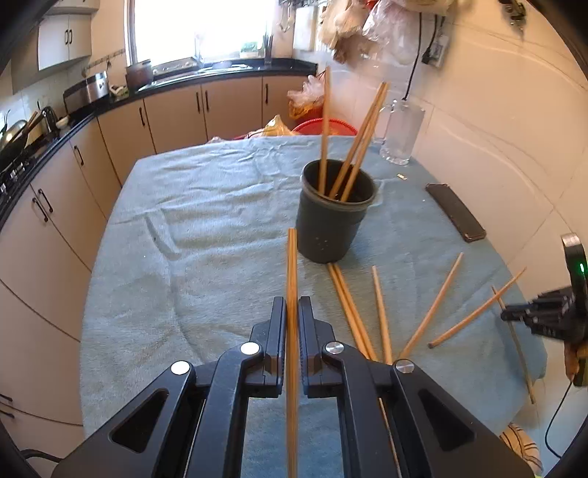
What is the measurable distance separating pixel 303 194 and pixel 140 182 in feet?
1.150

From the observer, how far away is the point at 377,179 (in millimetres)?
413

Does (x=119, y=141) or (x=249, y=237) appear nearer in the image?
(x=249, y=237)

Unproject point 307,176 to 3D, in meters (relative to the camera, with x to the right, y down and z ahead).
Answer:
(0.016, -0.073, 0.233)

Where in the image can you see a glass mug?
(400, 135)

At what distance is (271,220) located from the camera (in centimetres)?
31.6

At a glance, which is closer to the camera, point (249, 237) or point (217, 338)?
point (217, 338)

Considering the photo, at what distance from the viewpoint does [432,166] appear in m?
0.569

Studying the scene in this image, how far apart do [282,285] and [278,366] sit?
0.581ft

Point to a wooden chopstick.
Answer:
(292, 264)

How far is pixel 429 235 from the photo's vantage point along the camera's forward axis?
0.326 metres

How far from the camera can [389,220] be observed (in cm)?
33.9

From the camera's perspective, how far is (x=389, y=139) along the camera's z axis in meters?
0.456

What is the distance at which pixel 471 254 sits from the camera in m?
0.306

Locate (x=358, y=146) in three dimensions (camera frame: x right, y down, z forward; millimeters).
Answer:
(74, -111, 230)

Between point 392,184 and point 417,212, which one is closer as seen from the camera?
point 417,212

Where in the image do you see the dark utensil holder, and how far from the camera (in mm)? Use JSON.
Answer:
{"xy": [330, 224], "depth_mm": 224}

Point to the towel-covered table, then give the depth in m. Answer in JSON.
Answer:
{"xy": [201, 220], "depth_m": 0.307}

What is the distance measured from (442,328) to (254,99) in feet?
4.673

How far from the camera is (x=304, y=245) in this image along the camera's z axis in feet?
0.874

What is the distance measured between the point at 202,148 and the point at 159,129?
1.022 m
